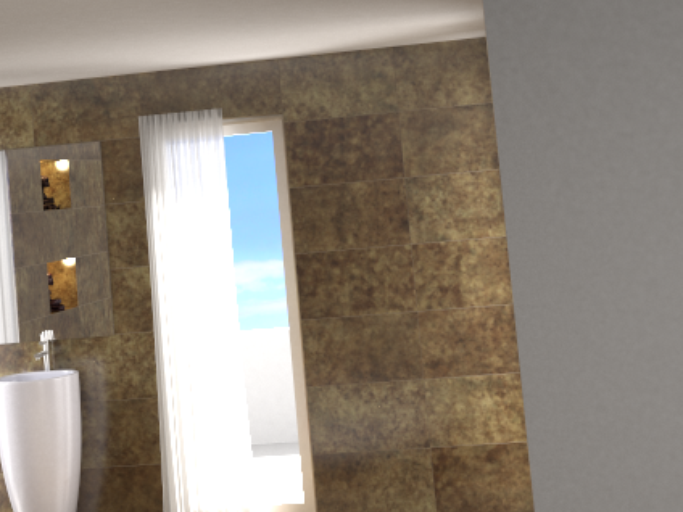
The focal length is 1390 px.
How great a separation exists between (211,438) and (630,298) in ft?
14.5

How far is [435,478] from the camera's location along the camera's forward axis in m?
7.61

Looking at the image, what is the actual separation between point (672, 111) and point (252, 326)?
65.1 ft

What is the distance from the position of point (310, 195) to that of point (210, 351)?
1008 mm

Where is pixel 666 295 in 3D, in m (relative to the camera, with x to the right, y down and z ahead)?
(0.83, 0.09, 3.62)

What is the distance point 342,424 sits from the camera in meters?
7.66

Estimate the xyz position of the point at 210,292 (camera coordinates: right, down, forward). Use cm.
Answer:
(-72, 19, 769)

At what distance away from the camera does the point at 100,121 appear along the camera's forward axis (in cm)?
776

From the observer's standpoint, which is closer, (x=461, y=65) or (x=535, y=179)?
(x=535, y=179)

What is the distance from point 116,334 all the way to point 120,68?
149 cm

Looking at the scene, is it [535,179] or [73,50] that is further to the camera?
[73,50]

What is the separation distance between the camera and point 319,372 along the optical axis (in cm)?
766

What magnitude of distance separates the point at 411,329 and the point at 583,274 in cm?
395

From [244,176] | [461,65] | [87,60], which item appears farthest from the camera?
[244,176]

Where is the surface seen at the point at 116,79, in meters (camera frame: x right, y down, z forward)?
(-1.26, -0.99, 7.73)

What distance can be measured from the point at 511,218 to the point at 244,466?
4.32 m

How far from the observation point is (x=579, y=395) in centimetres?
367

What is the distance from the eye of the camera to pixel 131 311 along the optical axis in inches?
307

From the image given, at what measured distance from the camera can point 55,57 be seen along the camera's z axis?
6540 mm

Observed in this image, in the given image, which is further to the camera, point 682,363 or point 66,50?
point 66,50

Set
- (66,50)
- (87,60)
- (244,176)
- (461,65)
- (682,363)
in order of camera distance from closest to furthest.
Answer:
(682,363) → (66,50) → (87,60) → (461,65) → (244,176)

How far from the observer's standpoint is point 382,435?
7635 millimetres

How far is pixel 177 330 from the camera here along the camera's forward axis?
7.72 metres
